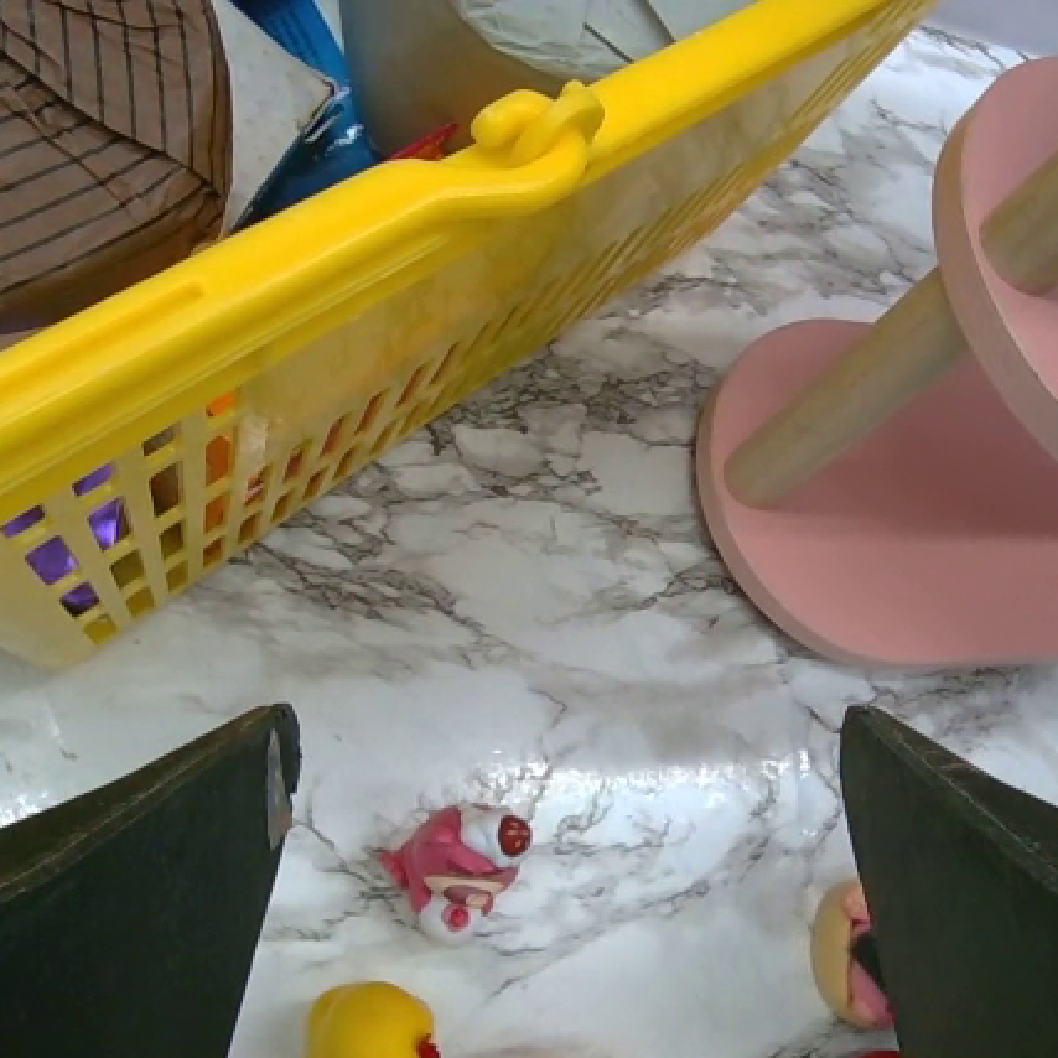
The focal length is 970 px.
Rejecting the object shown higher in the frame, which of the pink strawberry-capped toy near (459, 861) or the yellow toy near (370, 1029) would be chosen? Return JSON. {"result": "the yellow toy"}
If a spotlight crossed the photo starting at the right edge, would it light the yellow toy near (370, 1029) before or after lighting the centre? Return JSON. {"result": "after"}
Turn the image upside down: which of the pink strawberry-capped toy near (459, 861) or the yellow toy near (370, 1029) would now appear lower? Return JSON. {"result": "the pink strawberry-capped toy"}
